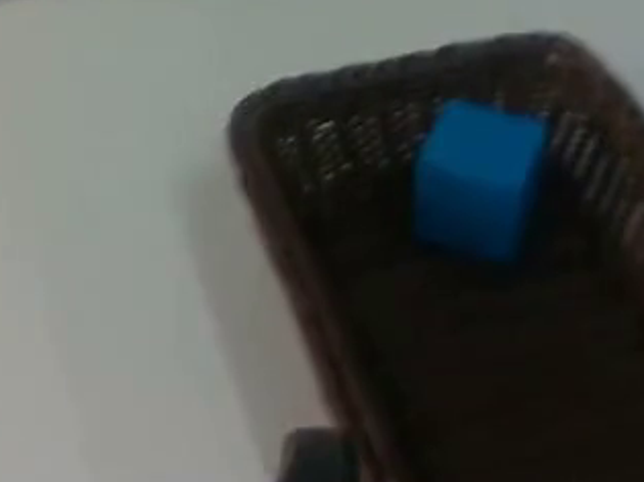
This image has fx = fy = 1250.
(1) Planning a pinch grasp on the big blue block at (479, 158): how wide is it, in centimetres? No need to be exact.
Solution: Something like 5 centimetres.
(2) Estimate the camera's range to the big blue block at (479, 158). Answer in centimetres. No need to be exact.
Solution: It's 57 centimetres away.
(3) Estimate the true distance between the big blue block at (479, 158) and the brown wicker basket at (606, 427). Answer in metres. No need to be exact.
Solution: approx 0.13 metres
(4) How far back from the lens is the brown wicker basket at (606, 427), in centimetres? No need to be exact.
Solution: About 53 centimetres from the camera.
